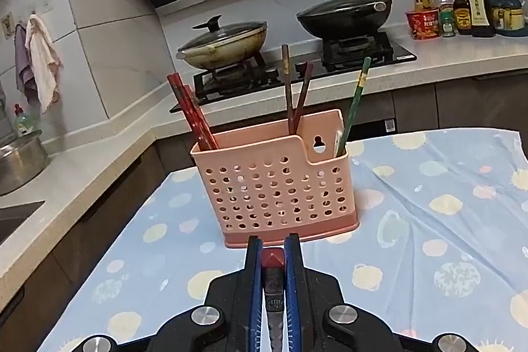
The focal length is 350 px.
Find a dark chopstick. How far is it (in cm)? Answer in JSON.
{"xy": [305, 82], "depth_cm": 43.0}
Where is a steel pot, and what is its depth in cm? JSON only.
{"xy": [230, 44], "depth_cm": 105.7}
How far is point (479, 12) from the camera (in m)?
0.97
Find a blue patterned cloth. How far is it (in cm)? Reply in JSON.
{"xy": [463, 244], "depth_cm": 35.6}
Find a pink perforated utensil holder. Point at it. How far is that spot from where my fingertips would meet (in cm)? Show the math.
Where the fingertips would meet: at (278, 257), depth: about 12.9 cm
Pink perforated utensil holder: at (271, 182), depth: about 42.0 cm
Forward = object depth - fingertip depth = 42.0 - 12.9 = 29.1 cm
Right of the fingertips: about -0.6 cm
Down from the fingertips: about -1.1 cm
Total distance = sqrt(forward^2 + right^2 + down^2) = sqrt(29.1^2 + (-0.6)^2 + (-1.1)^2) = 29.1 cm
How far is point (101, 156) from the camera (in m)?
0.85
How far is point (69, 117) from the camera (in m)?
1.00
